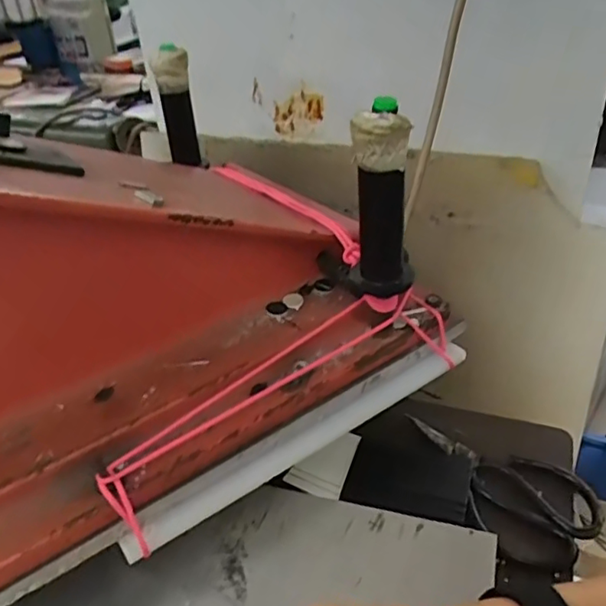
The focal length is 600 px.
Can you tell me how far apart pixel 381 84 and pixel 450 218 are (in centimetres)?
17.1

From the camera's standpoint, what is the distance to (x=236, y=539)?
44.7 centimetres

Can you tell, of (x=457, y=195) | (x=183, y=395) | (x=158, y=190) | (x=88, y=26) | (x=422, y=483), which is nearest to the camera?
(x=183, y=395)

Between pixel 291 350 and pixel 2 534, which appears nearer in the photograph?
pixel 2 534

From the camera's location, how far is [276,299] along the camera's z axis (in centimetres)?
50.1

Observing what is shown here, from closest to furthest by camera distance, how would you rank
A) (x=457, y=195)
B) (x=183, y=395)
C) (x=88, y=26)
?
(x=183, y=395) < (x=457, y=195) < (x=88, y=26)

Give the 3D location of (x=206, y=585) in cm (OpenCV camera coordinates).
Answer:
(-6.8, 19.9, 41.8)

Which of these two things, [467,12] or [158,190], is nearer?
[467,12]

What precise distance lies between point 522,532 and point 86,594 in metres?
0.33

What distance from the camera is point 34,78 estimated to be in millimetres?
2276

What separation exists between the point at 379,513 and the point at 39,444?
250 mm

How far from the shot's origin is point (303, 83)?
677 mm

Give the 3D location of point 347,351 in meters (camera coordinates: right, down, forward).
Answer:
(0.035, 0.038, 0.471)

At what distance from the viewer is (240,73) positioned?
0.69m

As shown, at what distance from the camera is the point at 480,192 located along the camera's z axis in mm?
659

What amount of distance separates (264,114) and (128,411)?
1.431ft

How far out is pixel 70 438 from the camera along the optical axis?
395 mm

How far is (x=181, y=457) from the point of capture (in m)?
0.40

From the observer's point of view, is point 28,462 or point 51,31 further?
point 51,31

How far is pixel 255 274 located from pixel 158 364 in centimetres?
10.3

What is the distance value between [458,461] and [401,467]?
5.1 centimetres

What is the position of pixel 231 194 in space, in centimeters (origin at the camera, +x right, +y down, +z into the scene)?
(-6.9, -10.4, 57.4)

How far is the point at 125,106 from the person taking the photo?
2.21 m
